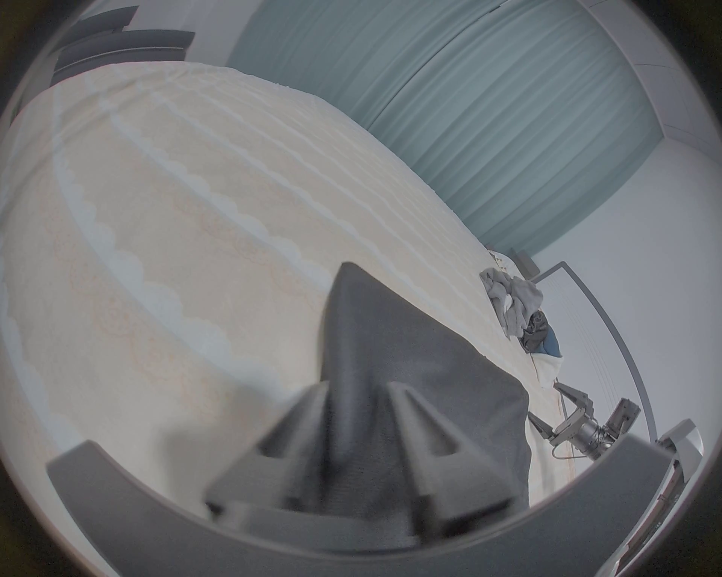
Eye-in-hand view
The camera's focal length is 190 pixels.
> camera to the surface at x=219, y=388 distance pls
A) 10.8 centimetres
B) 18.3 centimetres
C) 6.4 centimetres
C)
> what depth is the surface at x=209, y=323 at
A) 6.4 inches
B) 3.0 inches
B)
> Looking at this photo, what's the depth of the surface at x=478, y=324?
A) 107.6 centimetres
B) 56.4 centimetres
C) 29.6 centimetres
C)
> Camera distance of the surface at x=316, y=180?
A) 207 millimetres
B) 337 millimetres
A)
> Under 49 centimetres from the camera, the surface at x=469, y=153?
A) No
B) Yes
A)
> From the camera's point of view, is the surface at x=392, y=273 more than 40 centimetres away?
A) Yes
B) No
B)
